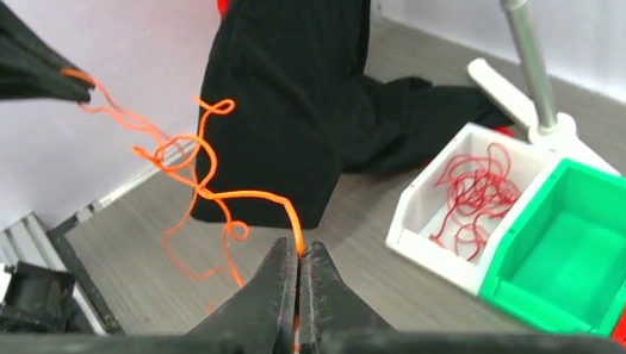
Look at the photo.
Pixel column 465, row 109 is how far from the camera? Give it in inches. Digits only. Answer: 29.4
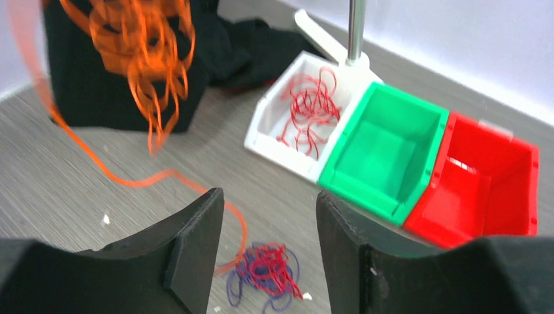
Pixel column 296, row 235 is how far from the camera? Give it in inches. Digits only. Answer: 14.9
